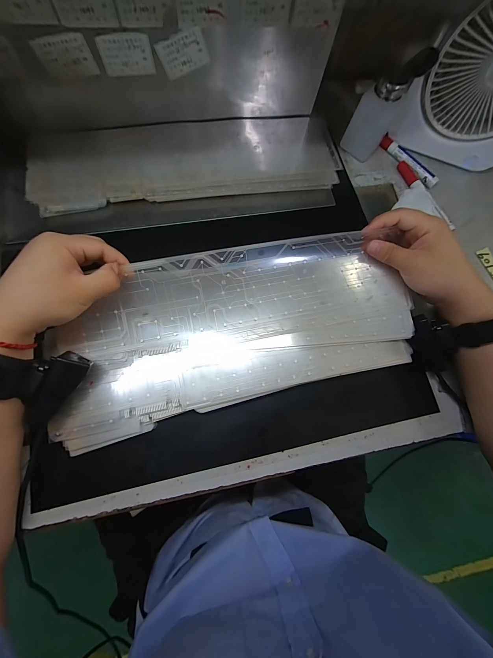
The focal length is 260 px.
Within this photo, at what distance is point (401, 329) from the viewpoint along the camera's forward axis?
31.7 centimetres

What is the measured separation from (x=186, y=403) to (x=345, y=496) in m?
0.451

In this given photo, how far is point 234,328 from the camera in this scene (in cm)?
30.5

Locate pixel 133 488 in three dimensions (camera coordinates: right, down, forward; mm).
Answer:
(-122, 172, 276)

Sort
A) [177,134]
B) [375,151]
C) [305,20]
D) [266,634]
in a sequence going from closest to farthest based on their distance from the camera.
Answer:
[266,634], [305,20], [177,134], [375,151]

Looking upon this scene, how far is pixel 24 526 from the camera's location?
255 millimetres

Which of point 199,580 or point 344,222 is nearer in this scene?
point 199,580

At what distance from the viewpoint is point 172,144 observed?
0.389 m

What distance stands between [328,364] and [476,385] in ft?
0.574

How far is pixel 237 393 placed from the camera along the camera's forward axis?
28.7 cm

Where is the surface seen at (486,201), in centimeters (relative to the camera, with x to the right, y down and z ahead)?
(41.0, -21.7, 43.6)

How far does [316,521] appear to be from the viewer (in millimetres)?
442

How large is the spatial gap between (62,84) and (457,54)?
0.527 metres

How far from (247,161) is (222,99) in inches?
3.74

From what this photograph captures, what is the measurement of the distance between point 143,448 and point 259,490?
259 millimetres

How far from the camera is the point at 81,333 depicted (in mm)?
285

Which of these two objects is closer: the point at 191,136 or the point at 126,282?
the point at 126,282

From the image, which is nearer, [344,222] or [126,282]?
[126,282]

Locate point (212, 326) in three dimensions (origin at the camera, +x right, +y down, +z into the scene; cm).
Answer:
(-4.0, -0.3, 30.2)

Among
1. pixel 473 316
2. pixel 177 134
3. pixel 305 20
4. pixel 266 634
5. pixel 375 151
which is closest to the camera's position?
pixel 266 634

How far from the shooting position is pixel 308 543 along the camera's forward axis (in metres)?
0.312

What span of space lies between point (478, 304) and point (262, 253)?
0.791ft

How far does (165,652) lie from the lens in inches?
8.25
